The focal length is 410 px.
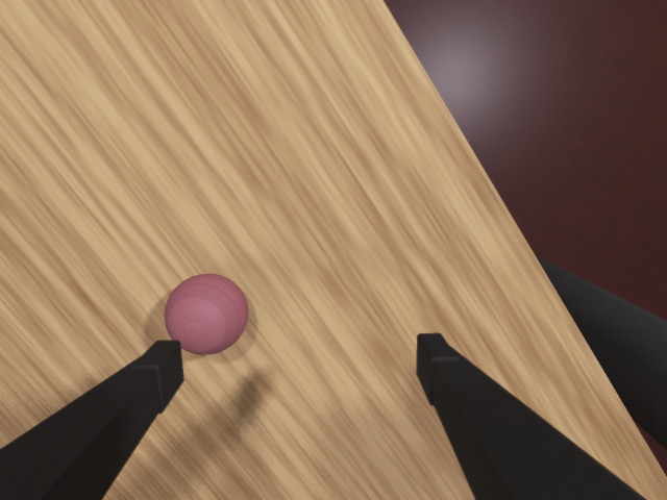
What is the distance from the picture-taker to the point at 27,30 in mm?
209

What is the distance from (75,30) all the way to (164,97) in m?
0.054

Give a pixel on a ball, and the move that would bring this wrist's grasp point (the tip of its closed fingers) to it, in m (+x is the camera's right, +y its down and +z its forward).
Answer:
(206, 314), offset (-0.050, -0.006, 0.058)

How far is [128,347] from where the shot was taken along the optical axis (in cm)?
24.6

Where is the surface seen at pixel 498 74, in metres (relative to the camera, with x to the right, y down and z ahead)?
(0.401, -0.426, 0.985)

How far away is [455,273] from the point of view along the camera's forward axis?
230 millimetres

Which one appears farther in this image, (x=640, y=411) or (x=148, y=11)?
(x=640, y=411)

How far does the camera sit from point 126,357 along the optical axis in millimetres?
248

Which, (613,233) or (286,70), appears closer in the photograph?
(286,70)

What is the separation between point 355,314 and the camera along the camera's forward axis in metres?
0.237

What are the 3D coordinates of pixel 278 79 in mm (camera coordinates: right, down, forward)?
(-28, -88, 210)

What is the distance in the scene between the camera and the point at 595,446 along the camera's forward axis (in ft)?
0.824

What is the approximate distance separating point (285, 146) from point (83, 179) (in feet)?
0.373

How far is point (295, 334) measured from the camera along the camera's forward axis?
0.241 meters

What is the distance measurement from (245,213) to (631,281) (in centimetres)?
121.2

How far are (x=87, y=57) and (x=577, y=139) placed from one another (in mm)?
1103

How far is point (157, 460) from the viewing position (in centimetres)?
26.3

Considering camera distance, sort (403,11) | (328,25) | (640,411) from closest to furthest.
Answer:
(328,25), (640,411), (403,11)
